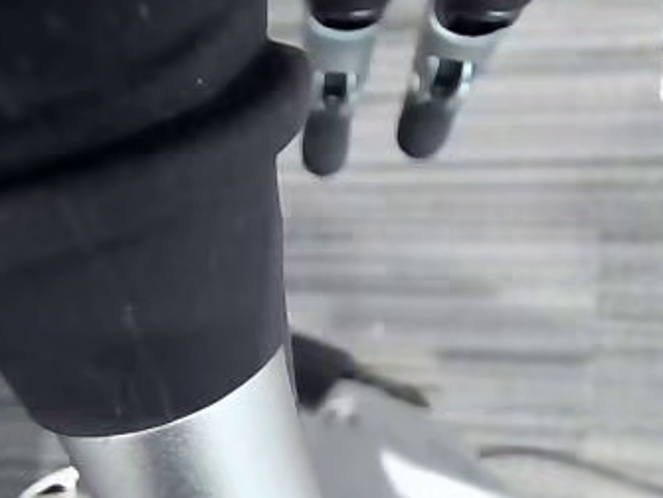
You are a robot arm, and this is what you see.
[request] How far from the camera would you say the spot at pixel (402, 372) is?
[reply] 56.6 cm
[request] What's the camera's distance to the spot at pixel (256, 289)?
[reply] 7.6 cm
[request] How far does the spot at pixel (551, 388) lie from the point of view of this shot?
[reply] 55.0 cm
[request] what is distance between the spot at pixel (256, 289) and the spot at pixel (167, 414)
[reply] 1.9 cm
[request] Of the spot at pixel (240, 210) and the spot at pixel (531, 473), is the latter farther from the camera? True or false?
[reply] true
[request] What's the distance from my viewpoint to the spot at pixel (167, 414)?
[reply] 7.4 cm
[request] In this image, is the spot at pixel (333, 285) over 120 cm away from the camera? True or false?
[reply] false
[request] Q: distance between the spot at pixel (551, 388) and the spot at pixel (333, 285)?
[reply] 22.1 cm
